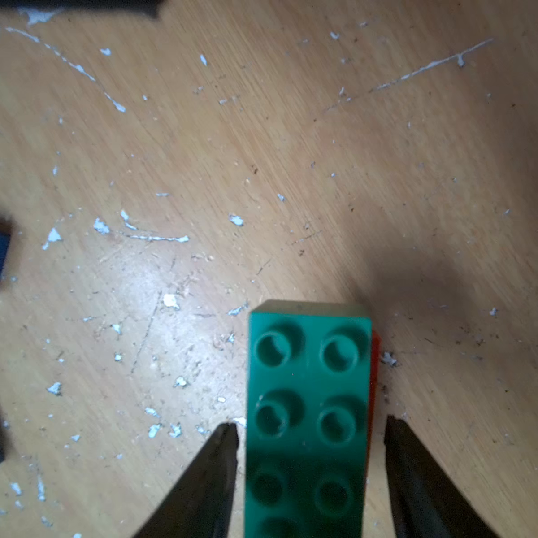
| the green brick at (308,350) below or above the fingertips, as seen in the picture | above |
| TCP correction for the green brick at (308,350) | 0.00 m to the right / 0.04 m up |
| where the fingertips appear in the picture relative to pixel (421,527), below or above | above |
